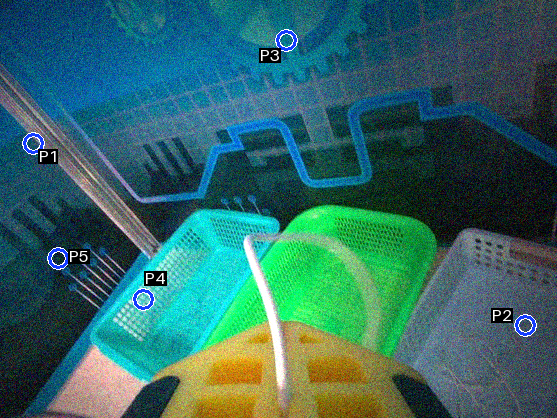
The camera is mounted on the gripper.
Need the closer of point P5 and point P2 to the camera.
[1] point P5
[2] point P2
[2]
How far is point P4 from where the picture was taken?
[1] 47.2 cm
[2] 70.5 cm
[2]
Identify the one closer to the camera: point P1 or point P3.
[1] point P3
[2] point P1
[1]
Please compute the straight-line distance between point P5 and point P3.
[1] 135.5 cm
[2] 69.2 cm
[2]
